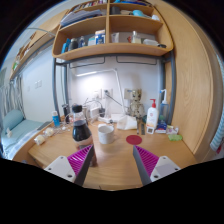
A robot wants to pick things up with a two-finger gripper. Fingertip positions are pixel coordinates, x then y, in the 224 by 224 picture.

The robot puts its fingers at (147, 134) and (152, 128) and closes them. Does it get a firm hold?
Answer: No

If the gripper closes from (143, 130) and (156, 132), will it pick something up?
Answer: Yes

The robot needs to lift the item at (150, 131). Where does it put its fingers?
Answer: [[145, 130], [155, 132]]

